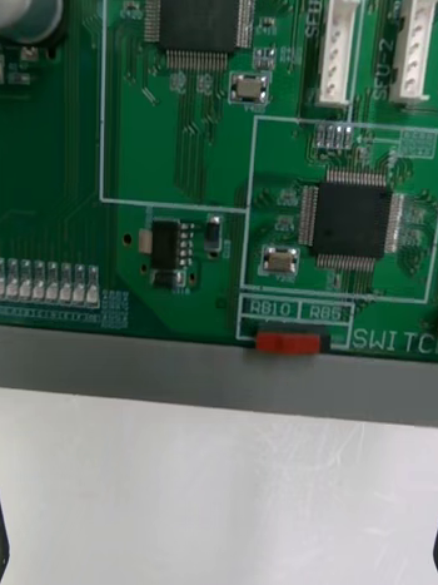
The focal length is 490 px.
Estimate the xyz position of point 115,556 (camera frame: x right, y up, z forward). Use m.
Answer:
(-0.055, -0.141, 0.271)

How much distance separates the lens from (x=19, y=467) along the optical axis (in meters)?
0.259

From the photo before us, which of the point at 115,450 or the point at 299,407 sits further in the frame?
the point at 115,450

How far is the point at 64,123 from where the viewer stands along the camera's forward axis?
65 millimetres

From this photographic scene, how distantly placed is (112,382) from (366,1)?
63mm

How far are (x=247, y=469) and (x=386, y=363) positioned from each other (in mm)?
195

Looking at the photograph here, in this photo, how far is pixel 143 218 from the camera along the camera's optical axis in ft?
0.223

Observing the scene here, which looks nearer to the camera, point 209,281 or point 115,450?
point 209,281

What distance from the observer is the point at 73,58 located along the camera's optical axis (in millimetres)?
62

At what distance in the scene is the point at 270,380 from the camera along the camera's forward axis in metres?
0.074

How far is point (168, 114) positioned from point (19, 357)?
0.043 metres

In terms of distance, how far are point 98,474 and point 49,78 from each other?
23.2 centimetres

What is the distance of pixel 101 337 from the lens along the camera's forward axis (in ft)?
0.243

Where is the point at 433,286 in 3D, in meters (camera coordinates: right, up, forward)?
(0.030, 0.001, 0.068)

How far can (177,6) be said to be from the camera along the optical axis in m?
0.059

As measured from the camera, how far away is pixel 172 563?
0.883ft

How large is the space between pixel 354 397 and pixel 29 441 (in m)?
0.223

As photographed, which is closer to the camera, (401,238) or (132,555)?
(401,238)

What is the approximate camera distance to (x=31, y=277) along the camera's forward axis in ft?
0.236

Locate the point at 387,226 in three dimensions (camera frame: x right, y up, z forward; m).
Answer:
(0.022, 0.009, 0.065)

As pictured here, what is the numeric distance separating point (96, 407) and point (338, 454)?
0.396 ft
